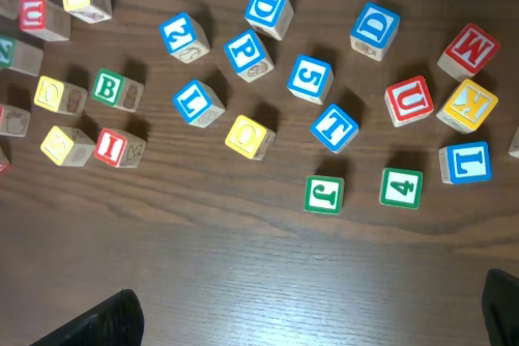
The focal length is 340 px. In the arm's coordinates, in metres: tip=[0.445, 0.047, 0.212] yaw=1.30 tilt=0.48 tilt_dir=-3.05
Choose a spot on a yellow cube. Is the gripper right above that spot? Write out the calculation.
Yellow cube: pixel (249, 135)
Spot straight below the gripper: (344, 227)
Gap right in the image ≈ -0.082 m
Gap up in the image ≈ 0.082 m
Image right, in the arm's axes = (cos(yaw), sin(yaw)) = (cos(1.30), sin(1.30)) = (0.267, 0.964)
Image up, in the arm's axes = (-sin(yaw), cos(yaw)) = (-0.964, 0.267)
Move = gap right * image right + gap up * image up = -0.082 * (0.267, 0.964) + 0.082 * (-0.964, 0.267) = (-0.101, -0.057) m
Goal = tip + move = (0.445, 0.047) + (-0.101, -0.057) = (0.344, -0.010) m
Distance to move = sqrt((-0.101)^2 + (-0.057)^2) = 0.116 m
Lined up (within 0.02 m)? 0.116 >= 0.02, so no
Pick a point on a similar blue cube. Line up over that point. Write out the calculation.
Similar blue cube: pixel (464, 164)
Spot straight below the gripper: (344, 227)
Gap right in the image ≈ 0.095 m
Gap up in the image ≈ 0.055 m
Image right, in the arm's axes = (cos(yaw), sin(yaw)) = (cos(1.30), sin(1.30)) = (0.267, 0.964)
Image up, in the arm's axes = (-sin(yaw), cos(yaw)) = (-0.964, 0.267)
Move = gap right * image right + gap up * image up = 0.095 * (0.267, 0.964) + 0.055 * (-0.964, 0.267) = (-0.028, 0.106) m
Goal = tip + move = (0.445, 0.047) + (-0.028, 0.106) = (0.417, 0.153) m
Distance to move = sqrt((-0.028)^2 + 0.106^2) = 0.110 m
Lined up before the move (within 0.02 m)? 0.110 >= 0.02, so no
